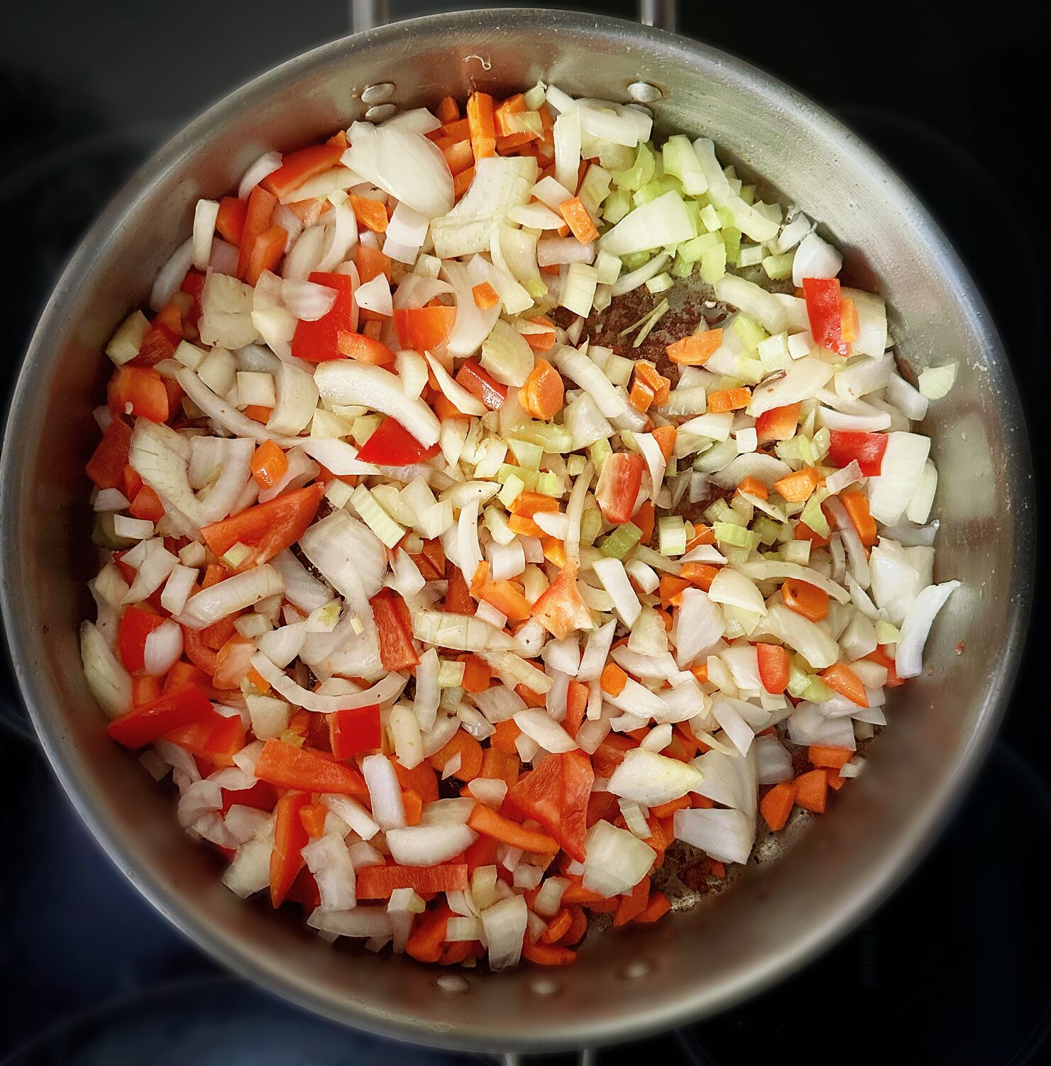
the white onion piece at (375,395) real width:
12mm
estimated width of the diced carrot at (482,125):
8mm
the orange carrot piece at (511,832) camera range:
417mm
the diced red bell pepper at (267,526)_width:
15mm
length of the orange carrot piece at (511,832):
27mm
